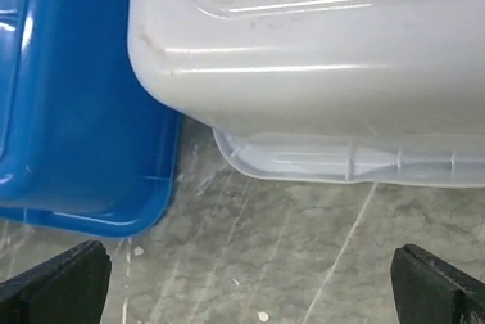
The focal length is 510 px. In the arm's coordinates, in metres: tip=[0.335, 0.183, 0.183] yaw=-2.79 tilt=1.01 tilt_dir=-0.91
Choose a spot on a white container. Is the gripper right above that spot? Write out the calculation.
White container: at (400, 3)
Where the gripper would land: (390, 234)
Offset right in the image ~ 0.037 m
Offset up in the image ~ 0.079 m
Image right, in the arm's axes = (cos(yaw), sin(yaw)) = (cos(-2.79), sin(-2.79)) = (-0.939, -0.344)
Image up, in the arm's axes = (-sin(yaw), cos(yaw)) = (0.344, -0.939)
Move = offset right * image right + offset up * image up = 0.037 * (-0.939, -0.344) + 0.079 * (0.344, -0.939) = (-0.008, -0.087) m
Goal = tip + move = (0.335, 0.183) + (-0.008, -0.087) = (0.327, 0.096) m
Distance to move = sqrt((-0.008)**2 + (-0.087)**2) = 0.087 m
Lined up (within 0.02 m)? 0.087 >= 0.02, so no
